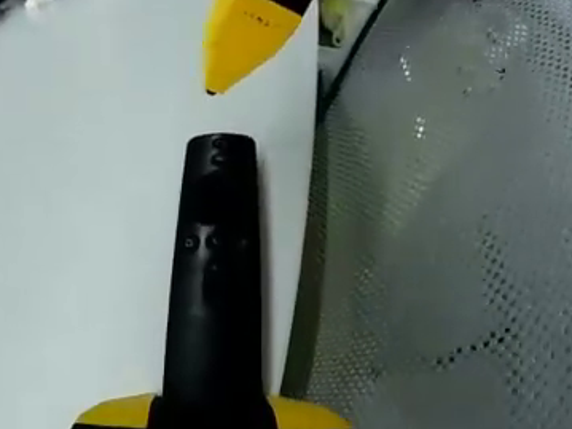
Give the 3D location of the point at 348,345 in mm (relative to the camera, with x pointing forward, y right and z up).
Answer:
(152, 32, -62)

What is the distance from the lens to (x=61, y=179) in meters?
0.160

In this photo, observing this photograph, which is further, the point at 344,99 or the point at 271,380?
the point at 344,99

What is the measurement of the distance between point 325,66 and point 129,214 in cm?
18.6

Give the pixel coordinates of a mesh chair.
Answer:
(518,249)

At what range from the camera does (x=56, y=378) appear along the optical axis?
4.17 inches

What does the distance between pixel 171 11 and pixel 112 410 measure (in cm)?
33.9

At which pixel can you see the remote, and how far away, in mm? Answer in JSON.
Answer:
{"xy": [211, 297], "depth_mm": 115}

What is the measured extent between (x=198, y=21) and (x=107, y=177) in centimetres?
19.5

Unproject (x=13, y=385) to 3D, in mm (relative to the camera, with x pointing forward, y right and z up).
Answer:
(98, -117, -77)

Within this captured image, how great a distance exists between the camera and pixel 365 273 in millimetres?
163

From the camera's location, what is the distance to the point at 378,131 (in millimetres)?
187

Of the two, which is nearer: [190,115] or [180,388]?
[180,388]

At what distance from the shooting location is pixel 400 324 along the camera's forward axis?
143mm

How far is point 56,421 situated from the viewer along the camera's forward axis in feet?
0.314

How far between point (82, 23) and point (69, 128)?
18.1 cm

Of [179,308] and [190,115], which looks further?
[190,115]

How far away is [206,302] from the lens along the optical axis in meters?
0.114

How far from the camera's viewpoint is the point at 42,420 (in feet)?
0.309
